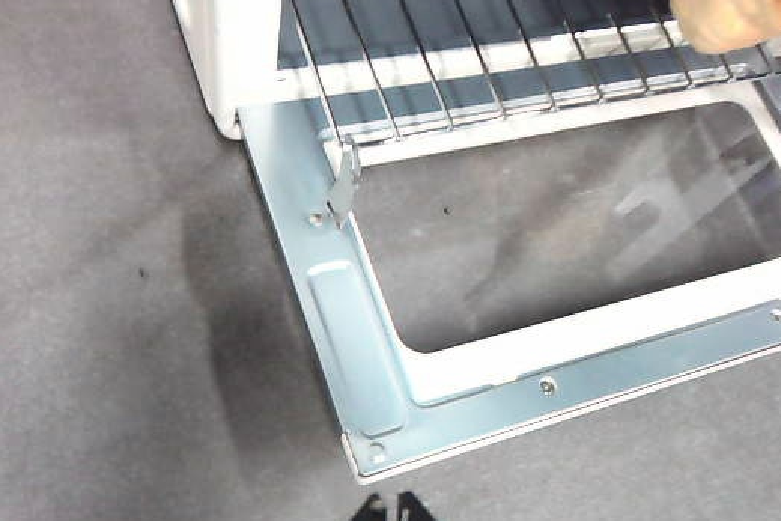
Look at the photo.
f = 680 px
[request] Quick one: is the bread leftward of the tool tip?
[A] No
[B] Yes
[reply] A
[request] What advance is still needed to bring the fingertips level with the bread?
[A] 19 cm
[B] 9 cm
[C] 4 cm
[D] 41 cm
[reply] A
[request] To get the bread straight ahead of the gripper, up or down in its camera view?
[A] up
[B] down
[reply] A
